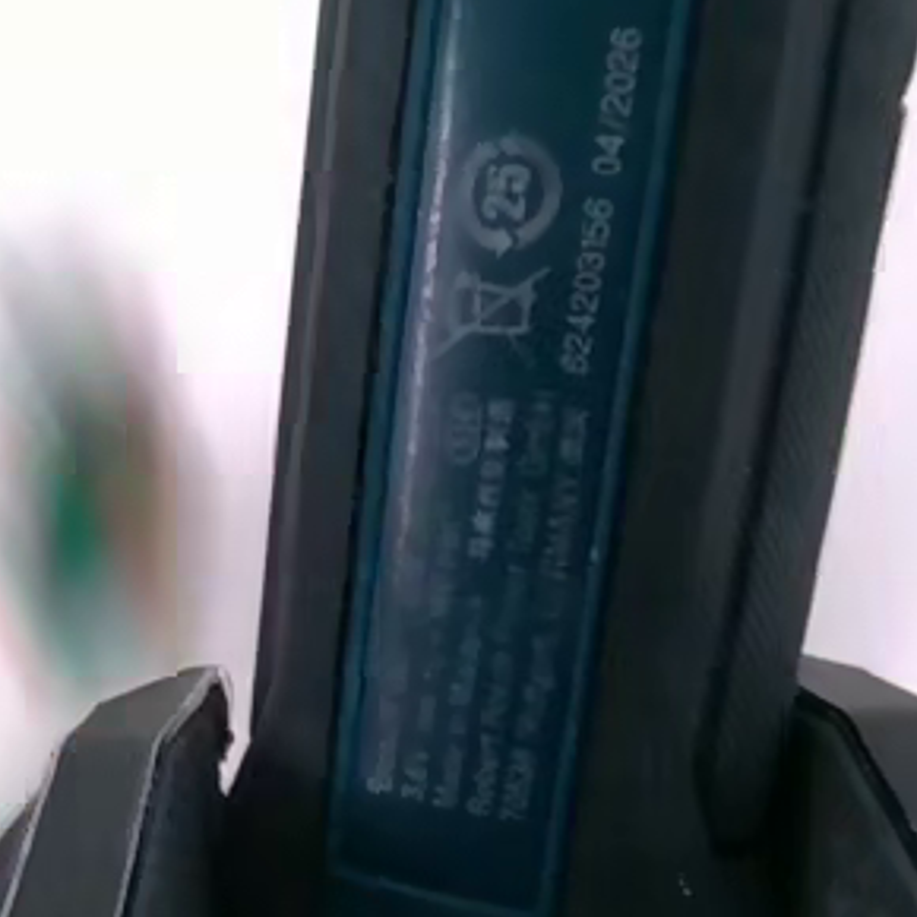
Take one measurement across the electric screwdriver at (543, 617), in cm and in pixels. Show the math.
Real size ≈ 3.3 cm
Endpoints: (267, 585), (797, 648)
Size in pixels = √((797 - 267)² + (648 - 585)²) = 534 px
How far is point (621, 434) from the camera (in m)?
0.067
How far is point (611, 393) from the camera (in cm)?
6.7
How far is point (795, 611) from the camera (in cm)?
7.4
